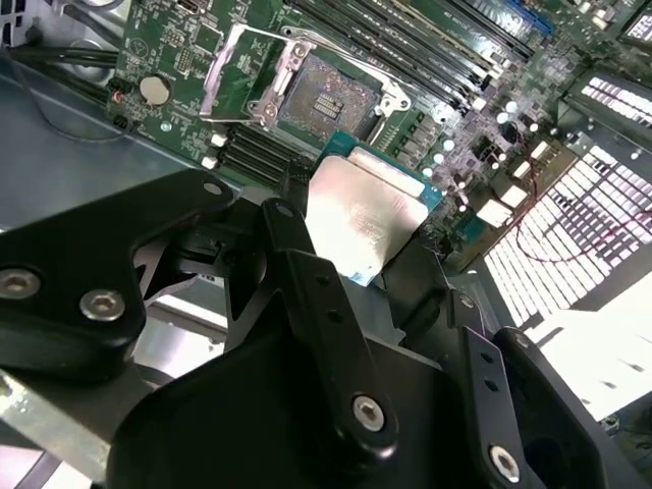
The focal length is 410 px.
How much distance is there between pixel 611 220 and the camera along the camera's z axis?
232 mm

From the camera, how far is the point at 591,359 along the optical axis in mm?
485

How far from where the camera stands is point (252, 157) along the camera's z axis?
31.5 cm

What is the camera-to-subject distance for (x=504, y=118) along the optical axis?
0.288 m

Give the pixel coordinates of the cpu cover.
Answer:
(218, 70)

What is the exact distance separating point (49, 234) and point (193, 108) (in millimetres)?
253

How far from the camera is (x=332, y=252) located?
155 mm

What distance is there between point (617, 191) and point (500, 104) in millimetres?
98

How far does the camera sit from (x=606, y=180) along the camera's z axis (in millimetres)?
247

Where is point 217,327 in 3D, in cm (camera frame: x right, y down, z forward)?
(-5.6, 4.5, 21.4)

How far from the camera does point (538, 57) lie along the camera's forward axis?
272 mm

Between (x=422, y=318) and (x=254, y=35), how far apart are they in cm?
22.9

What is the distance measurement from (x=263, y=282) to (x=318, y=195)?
55 mm

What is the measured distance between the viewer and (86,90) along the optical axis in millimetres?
304

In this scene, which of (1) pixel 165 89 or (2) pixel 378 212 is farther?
(1) pixel 165 89

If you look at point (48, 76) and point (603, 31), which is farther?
point (48, 76)

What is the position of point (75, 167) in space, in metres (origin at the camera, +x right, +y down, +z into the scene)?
(-0.156, -0.047, 0.251)
